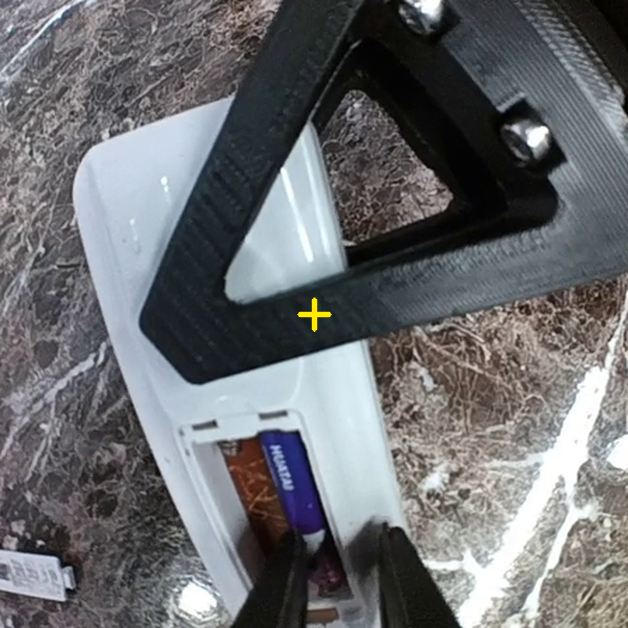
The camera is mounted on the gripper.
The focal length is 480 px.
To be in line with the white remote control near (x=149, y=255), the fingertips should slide 3.4 centimeters left.
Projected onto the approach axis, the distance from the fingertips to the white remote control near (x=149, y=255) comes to 1.1 centimeters.
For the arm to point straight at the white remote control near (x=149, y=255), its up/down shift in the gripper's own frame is 6.1 centimeters up.
